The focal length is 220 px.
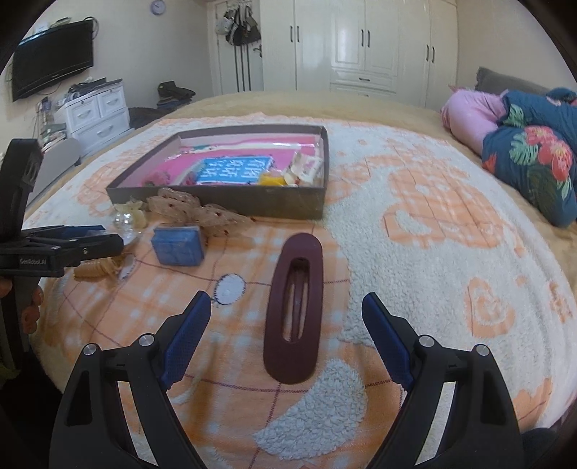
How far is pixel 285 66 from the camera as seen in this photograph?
2.030 meters

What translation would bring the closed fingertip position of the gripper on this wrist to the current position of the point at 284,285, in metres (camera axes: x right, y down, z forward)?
(-0.002, -0.006, 0.011)

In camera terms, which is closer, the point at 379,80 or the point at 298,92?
the point at 298,92

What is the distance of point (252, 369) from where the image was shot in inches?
4.41

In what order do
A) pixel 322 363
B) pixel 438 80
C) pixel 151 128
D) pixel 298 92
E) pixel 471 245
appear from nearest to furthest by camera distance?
1. pixel 322 363
2. pixel 471 245
3. pixel 151 128
4. pixel 298 92
5. pixel 438 80

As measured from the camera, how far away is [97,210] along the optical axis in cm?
25.7

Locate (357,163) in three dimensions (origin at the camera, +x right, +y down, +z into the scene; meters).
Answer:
(0.111, -0.114, 0.317)

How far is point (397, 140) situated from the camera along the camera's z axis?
0.435 m

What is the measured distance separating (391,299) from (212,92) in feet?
12.151

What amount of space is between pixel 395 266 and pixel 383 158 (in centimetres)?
24.5

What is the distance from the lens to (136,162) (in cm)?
29.4

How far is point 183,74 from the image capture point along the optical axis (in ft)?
6.633

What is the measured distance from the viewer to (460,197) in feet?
0.843

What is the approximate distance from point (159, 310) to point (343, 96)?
1.417 meters

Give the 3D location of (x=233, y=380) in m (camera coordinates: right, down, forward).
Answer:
(-0.031, 0.083, 0.106)

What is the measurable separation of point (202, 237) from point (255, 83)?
3307mm

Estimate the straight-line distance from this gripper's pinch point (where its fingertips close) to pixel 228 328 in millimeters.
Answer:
45

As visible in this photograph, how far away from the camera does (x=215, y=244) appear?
19.8 centimetres

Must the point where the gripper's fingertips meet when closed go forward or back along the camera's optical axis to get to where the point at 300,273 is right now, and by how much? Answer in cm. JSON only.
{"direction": "forward", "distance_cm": 2.7}

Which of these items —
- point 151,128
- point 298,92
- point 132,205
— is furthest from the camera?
point 298,92

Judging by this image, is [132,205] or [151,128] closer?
[132,205]

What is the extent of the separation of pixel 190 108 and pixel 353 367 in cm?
123.7

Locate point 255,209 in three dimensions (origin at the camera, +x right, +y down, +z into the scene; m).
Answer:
(-0.032, -0.029, 0.225)

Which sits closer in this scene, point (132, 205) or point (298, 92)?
point (132, 205)

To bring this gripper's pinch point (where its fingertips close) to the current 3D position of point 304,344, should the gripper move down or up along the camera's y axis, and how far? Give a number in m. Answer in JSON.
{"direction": "down", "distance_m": 0.025}

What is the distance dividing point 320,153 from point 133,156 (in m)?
0.437

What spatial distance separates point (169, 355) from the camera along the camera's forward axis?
6.3cm
